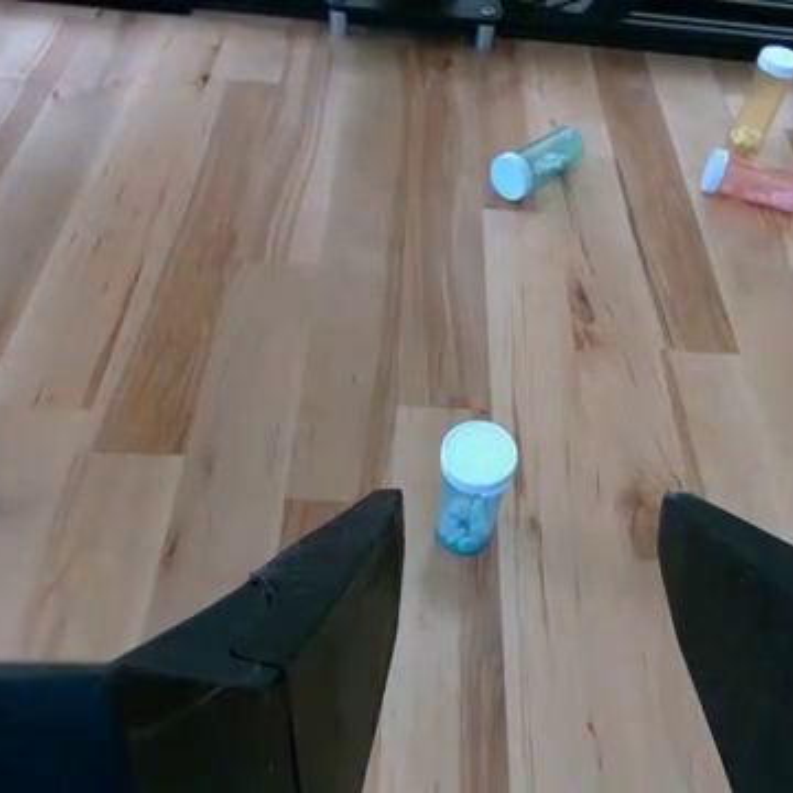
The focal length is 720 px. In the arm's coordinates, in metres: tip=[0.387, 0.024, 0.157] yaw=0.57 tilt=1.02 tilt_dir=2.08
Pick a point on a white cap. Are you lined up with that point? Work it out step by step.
White cap: at (479, 443)
Where the gripper would land if lowered vertically: (464, 764)
Offset right in the picture ≈ -0.001 m
Offset up in the picture ≈ 0.087 m
Picture right, in the arm's axes = (cos(yaw), sin(yaw)) = (cos(0.57), sin(0.57)) = (0.842, 0.540)
Picture up, in the arm's axes = (-sin(yaw), cos(yaw)) = (-0.540, 0.842)
Move = offset right × picture right + offset up × picture up = -0.001 × (0.842, 0.540) + 0.087 × (-0.540, 0.842) = (-0.048, 0.073) m
Goal = tip + move = (0.387, 0.024) + (-0.048, 0.073) = (0.339, 0.097) m
Distance to move = √((-0.048)² + 0.073²) = 0.087 m
Lined up (within 0.02 m)? 0.087 ≥ 0.02, so no
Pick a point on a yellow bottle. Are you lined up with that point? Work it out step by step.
Yellow bottle: at (780, 62)
Where the gripper would land if lowered vertically: (464, 764)
Offset right in the picture ≈ 0.185 m
Offset up in the picture ≈ 0.379 m
Picture right, in the arm's axes = (cos(yaw), sin(yaw)) = (cos(0.57), sin(0.57)) = (0.842, 0.540)
Picture up, in the arm's axes = (-sin(yaw), cos(yaw)) = (-0.540, 0.842)
Move = offset right × picture right + offset up × picture up = 0.185 × (0.842, 0.540) + 0.379 × (-0.540, 0.842) = (-0.049, 0.419) m
Goal = tip + move = (0.387, 0.024) + (-0.049, 0.419) = (0.338, 0.443) m
Distance to move = √((-0.049)² + 0.419²) = 0.422 m
Lined up (within 0.02 m)? 0.422 ≥ 0.02, so no
